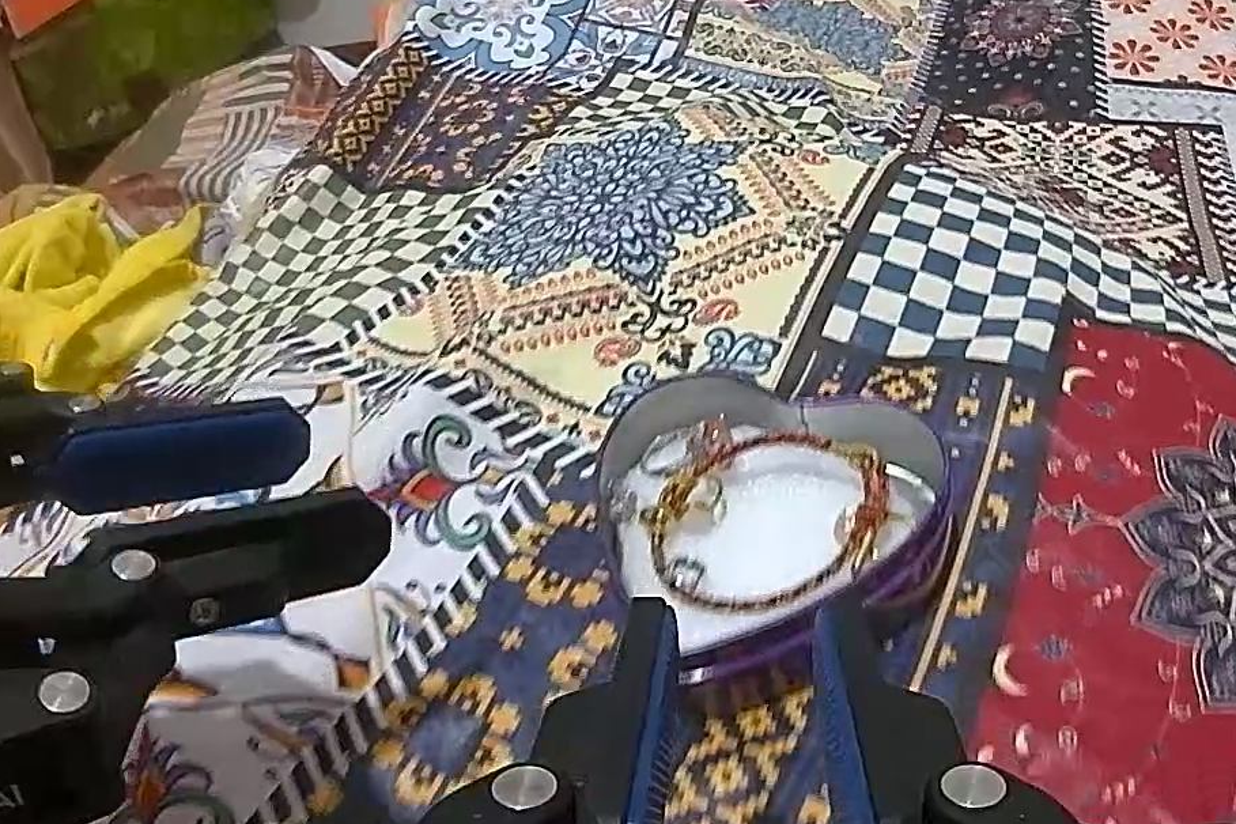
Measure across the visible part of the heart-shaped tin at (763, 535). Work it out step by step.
True size ≈ 9.4 cm
Edges: (603, 524), (947, 549)
Size in pixels = √((947 − 603)² + (549 − 524)²) = 345 px
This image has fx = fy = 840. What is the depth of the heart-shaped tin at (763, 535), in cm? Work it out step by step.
Depth = focal length × true size ÷ size in pixels = 840 × 9.4 ÷ 345 = 22.9 cm
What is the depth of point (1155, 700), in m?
0.19
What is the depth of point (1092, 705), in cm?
19.4
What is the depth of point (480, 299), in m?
0.34
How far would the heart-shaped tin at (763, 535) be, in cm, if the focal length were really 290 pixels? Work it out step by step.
Depth = focal length × true size ÷ size in pixels = 290 × 9.4 ÷ 345 = 7.9 cm
